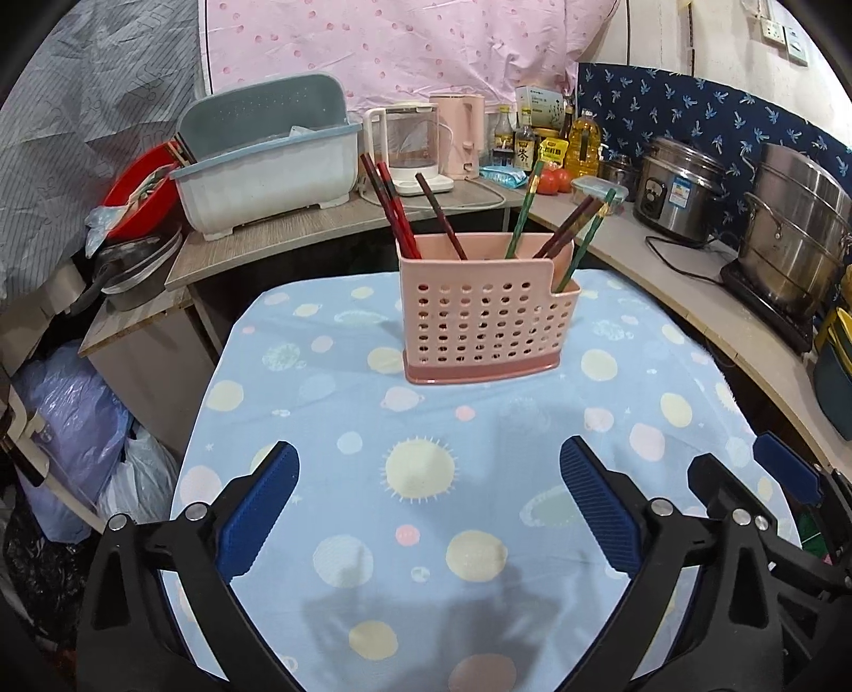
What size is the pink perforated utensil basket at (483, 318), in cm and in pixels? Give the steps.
Real size ≈ 16.0 cm
Edge pixels: (486, 233), (495, 379)
Size in pixels = sqrt((495 - 486)^2 + (379 - 233)^2) = 146 px
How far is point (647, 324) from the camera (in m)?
0.438
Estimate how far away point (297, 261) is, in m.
0.704
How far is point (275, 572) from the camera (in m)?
0.197
